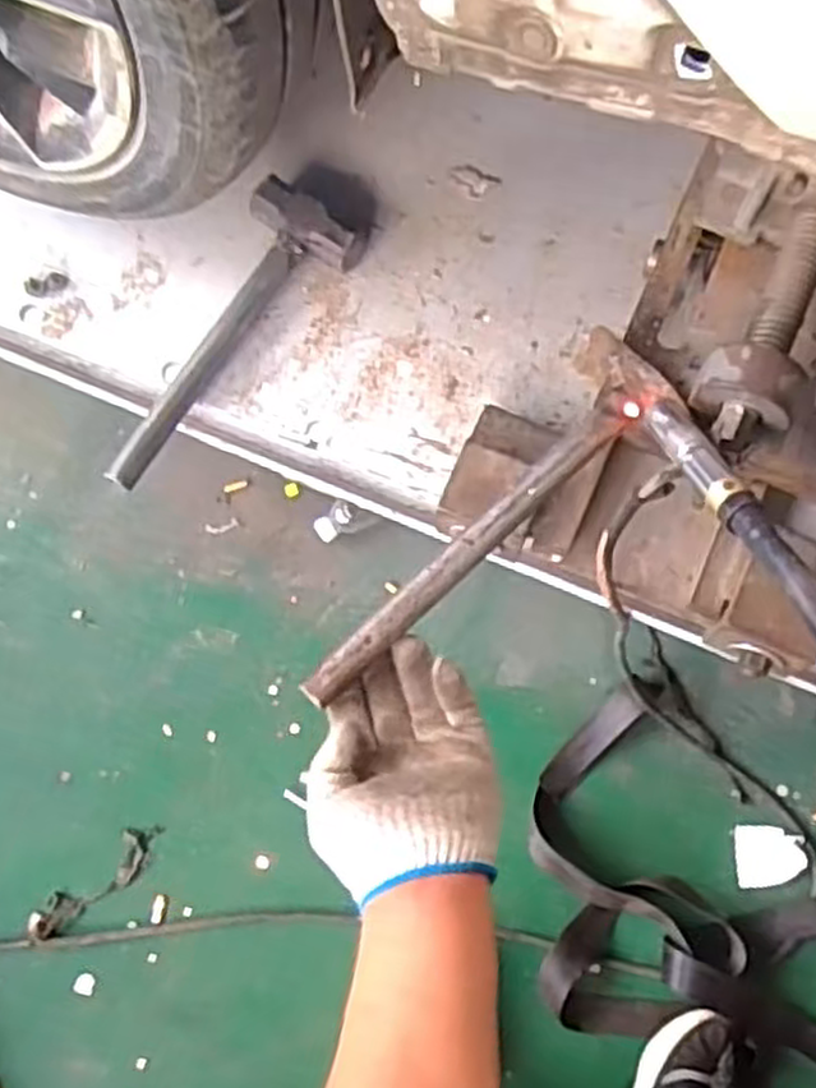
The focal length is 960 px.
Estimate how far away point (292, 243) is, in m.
0.854
